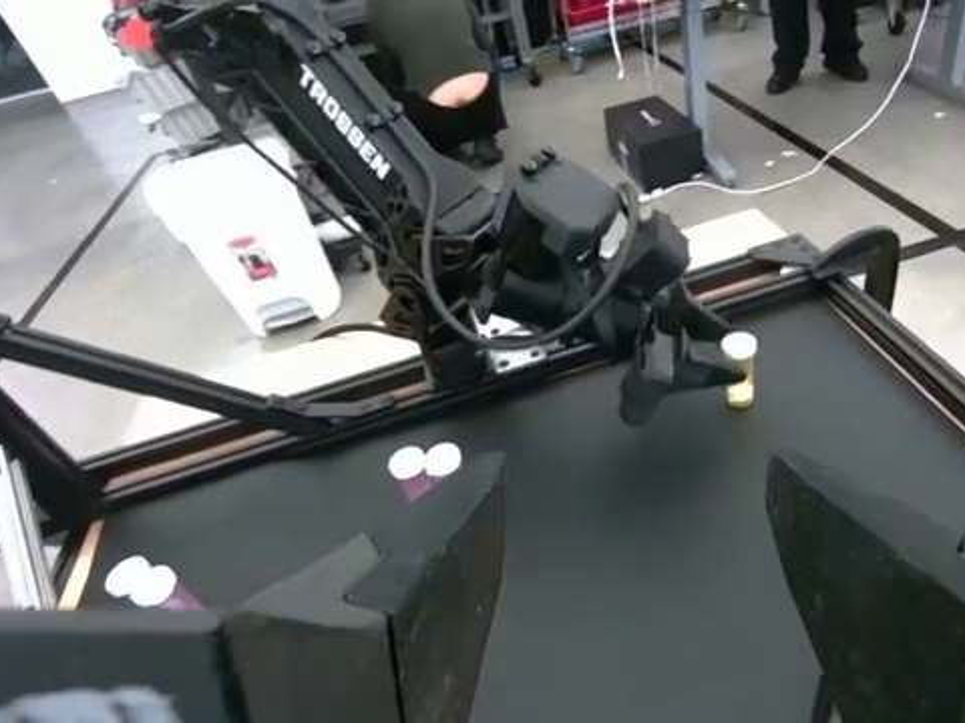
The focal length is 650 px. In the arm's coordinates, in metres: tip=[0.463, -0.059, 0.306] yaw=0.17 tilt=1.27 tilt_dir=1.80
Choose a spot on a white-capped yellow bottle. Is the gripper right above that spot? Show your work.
White-capped yellow bottle: pixel (738, 344)
Spot straight below the gripper: below the picture
Gap right in the picture ≈ 0.073 m
Gap up in the picture ≈ 0.351 m
Picture right, in the arm's axes = (cos(yaw), sin(yaw)) = (cos(0.17), sin(0.17)) = (0.986, 0.169)
Picture up, in the arm's axes = (-sin(yaw), cos(yaw)) = (-0.169, 0.986)
Move = gap right · picture right + gap up · picture up = 0.073 · (0.986, 0.169) + 0.351 · (-0.169, 0.986) = (0.013, 0.358) m
Target = tip + move = (0.463, -0.059) + (0.013, 0.358) = (0.476, 0.299) m
Length of the move = √(0.013² + 0.358²) = 0.358 m
Lined up (within 0.02 m)? 0.358 ≥ 0.02, so no
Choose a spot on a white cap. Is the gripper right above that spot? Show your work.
White cap: pixel (443, 452)
Spot straight below the gripper: below the picture
Gap right in the picture ≈ -0.159 m
Gap up in the picture ≈ 0.264 m
Picture right, in the arm's axes = (cos(yaw), sin(yaw)) = (cos(0.17), sin(0.17)) = (0.986, 0.169)
Picture up, in the arm's axes = (-sin(yaw), cos(yaw)) = (-0.169, 0.986)
Move = gap right · picture right + gap up · picture up = -0.159 · (0.986, 0.169) + 0.264 · (-0.169, 0.986) = (-0.201, 0.233) m
Target = tip + move = (0.463, -0.059) + (-0.201, 0.233) = (0.262, 0.174) m
Length of the move = √((-0.201)² + 0.233²) = 0.308 m
Lined up (within 0.02 m)? 0.308 ≥ 0.02, so no
